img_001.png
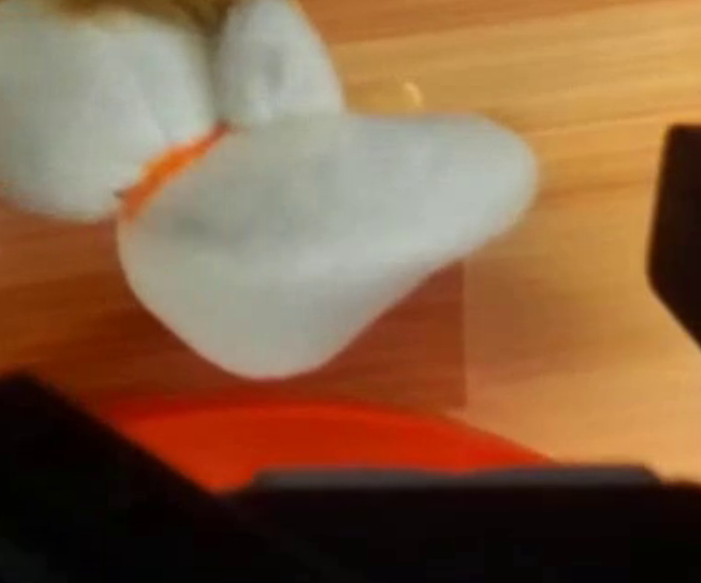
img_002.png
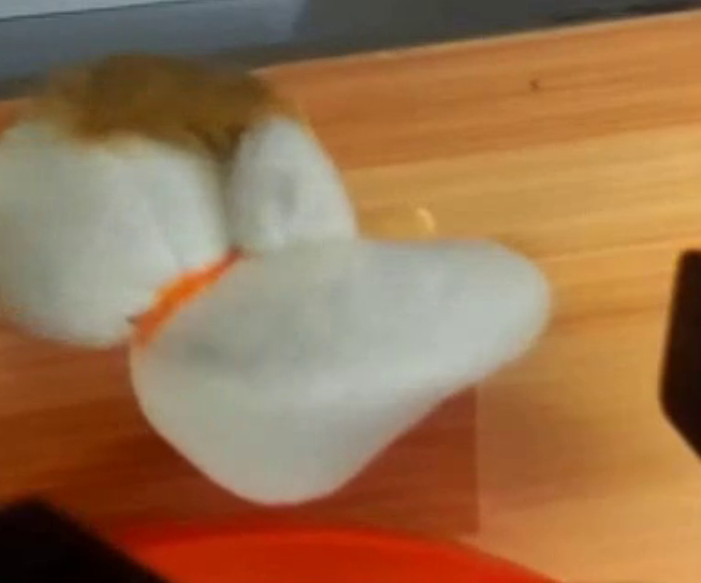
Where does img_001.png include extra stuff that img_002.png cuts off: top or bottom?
bottom
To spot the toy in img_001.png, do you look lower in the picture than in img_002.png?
no
